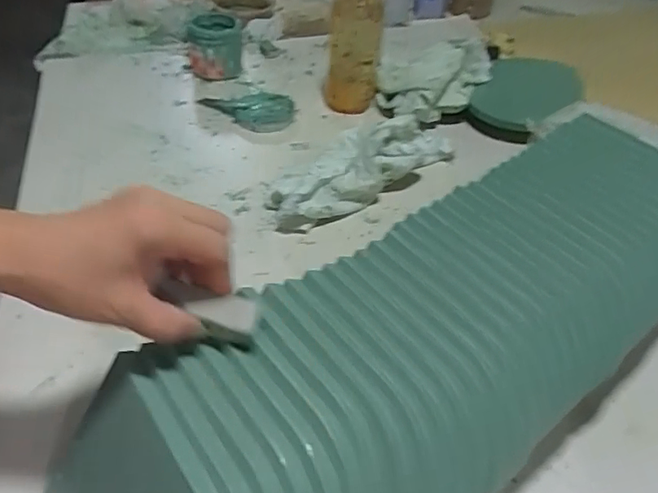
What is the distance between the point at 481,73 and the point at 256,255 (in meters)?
0.438

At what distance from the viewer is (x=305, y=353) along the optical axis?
0.344 m

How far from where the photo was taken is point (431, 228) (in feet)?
1.382

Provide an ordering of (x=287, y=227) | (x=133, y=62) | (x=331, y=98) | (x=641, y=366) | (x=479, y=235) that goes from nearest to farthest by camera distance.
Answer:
(x=479, y=235) → (x=641, y=366) → (x=287, y=227) → (x=331, y=98) → (x=133, y=62)

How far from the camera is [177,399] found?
0.312 metres

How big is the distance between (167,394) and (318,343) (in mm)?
97

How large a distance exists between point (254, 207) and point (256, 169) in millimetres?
78

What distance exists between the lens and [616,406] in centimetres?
45.4

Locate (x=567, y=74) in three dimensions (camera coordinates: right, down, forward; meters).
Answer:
(0.353, -0.255, 0.795)

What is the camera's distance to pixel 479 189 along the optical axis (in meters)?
0.453

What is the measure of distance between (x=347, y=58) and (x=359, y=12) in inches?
2.28

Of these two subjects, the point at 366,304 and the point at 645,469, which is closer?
the point at 366,304

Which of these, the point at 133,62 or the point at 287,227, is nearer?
the point at 287,227

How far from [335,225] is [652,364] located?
1.102ft

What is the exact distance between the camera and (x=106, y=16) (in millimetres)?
988

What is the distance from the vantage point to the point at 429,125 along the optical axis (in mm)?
750

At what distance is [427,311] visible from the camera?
37.6cm

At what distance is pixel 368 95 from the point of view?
76.3 cm

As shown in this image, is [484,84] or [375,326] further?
[484,84]

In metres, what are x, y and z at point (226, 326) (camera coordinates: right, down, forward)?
(-0.063, 0.049, 0.330)

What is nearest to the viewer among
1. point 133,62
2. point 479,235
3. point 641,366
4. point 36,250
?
point 36,250

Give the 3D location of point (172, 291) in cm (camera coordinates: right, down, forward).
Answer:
(-9.8, 2.8, 33.5)

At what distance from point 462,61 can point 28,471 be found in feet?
2.166
